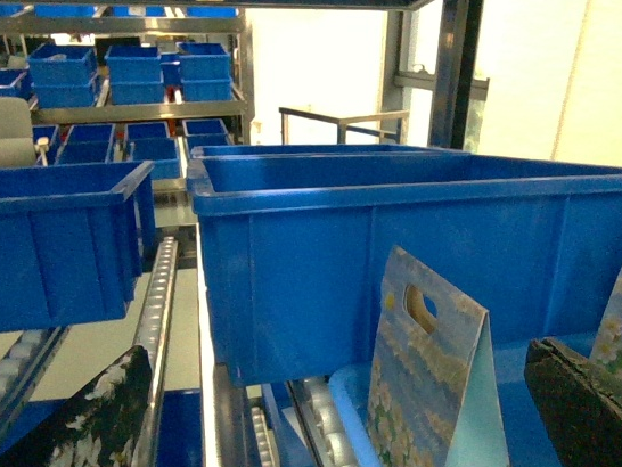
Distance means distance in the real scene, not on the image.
The spot at pixel (357, 195) lies at a distance from the spot at pixel (565, 464) of about 0.281 m.
The picture puts the spot at pixel (569, 70) at a depth of 1.544 m.
Taking depth into account, the spot at pixel (451, 332) and the spot at pixel (227, 231) are 0.182 m apart.
From the camera's viewpoint, the closer of the spot at pixel (565, 464) and the spot at pixel (227, 231) is the spot at pixel (565, 464).
Along the camera's viewing axis, the spot at pixel (451, 332) is 0.235 m out.
